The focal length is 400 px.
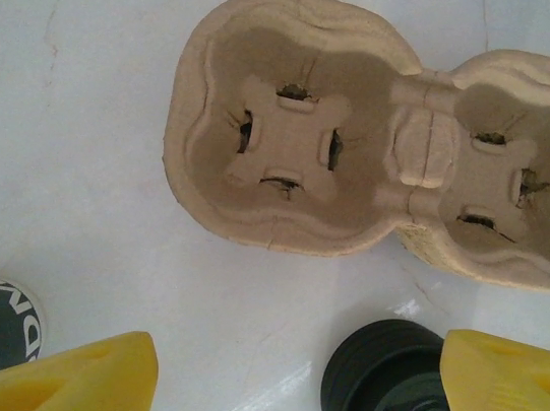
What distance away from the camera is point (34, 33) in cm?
22.8

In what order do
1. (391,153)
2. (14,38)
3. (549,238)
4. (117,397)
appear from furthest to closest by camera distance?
(14,38)
(549,238)
(391,153)
(117,397)

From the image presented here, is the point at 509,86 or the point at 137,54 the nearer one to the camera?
the point at 509,86

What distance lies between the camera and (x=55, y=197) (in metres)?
0.227

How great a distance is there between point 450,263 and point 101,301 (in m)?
0.185

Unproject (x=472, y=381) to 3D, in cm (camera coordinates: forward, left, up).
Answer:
(7.8, -3.9, -3.5)

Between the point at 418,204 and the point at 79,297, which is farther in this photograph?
the point at 79,297

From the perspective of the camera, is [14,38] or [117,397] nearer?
[117,397]

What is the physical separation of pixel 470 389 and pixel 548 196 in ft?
0.541

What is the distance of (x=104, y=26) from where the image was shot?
232 millimetres

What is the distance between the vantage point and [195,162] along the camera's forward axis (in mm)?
163

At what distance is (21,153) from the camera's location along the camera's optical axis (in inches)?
8.87

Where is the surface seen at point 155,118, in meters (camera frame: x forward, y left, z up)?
(0.233, 0.069, 0.051)

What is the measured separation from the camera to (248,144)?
0.652ft

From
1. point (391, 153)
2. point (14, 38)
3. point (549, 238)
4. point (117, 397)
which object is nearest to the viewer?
point (117, 397)

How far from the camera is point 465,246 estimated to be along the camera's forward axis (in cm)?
17.4

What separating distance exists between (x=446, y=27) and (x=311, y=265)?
0.178 m

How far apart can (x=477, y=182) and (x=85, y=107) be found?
0.222 meters

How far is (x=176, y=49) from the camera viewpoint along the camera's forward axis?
0.236 m

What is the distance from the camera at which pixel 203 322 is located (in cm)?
23.4

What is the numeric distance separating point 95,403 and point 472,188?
0.203m

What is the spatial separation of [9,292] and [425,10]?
29.1cm

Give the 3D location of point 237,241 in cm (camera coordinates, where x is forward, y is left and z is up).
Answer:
(15.9, 1.5, -1.4)
